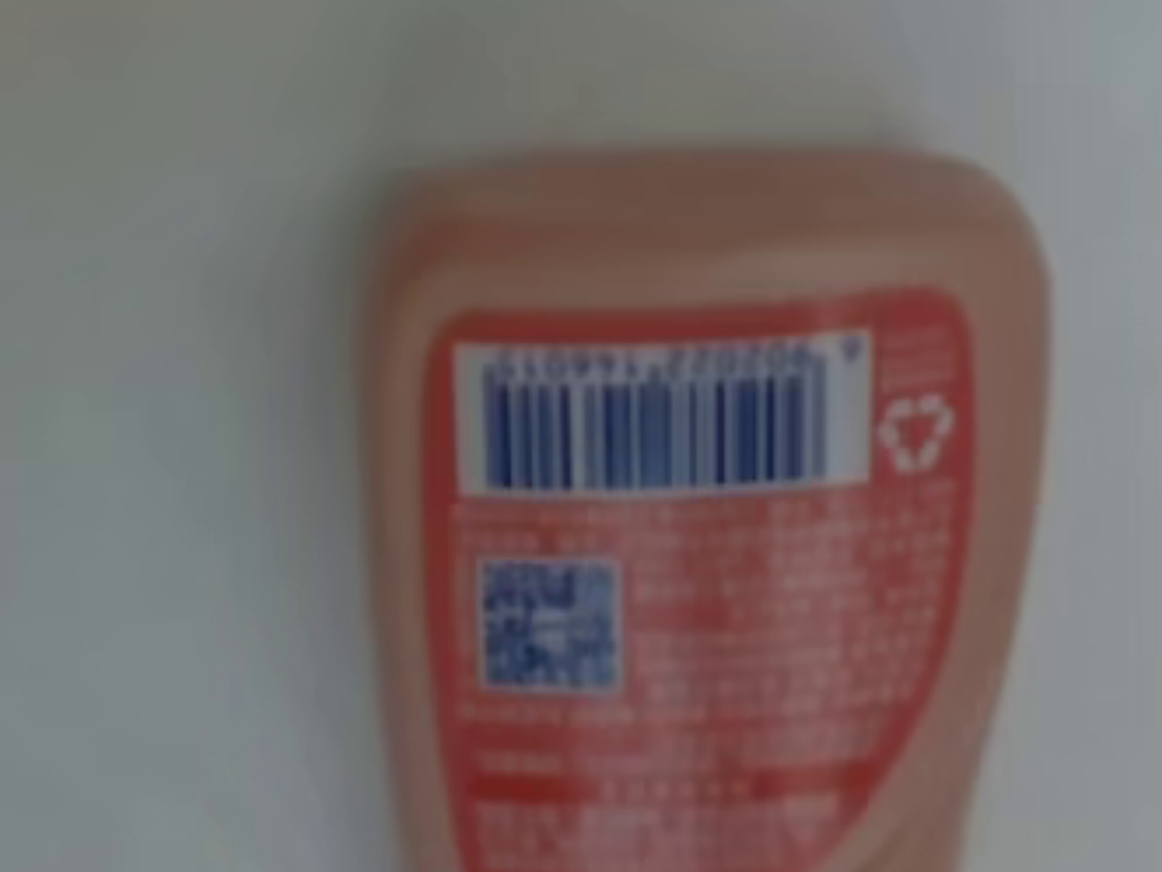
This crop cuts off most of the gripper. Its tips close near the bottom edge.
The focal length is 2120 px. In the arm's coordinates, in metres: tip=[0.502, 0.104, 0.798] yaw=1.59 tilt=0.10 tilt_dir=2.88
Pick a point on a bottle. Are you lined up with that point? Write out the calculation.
Bottle: pixel (705, 414)
Where the gripper would land: (468, 603)
Error right in the picture ≈ 0.016 m
Error up in the picture ≈ 0.015 m
Picture right, in the arm's axes = (cos(yaw), sin(yaw)) = (cos(1.59), sin(1.59)) = (-0.019, 1.000)
Picture up, in the arm's axes = (-sin(yaw), cos(yaw)) = (-1.000, -0.019)
Move = error right × picture right + error up × picture up = 0.016 × (-0.019, 1.000) + 0.015 × (-1.000, -0.019) = (-0.015, 0.016) m
New position = tip + move = (0.502, 0.104) + (-0.015, 0.016) = (0.487, 0.120) m
Distance to move = √((-0.015)² + 0.016²) = 0.022 m
Lined up (within 0.02 m)? 0.022 ≥ 0.02, so no
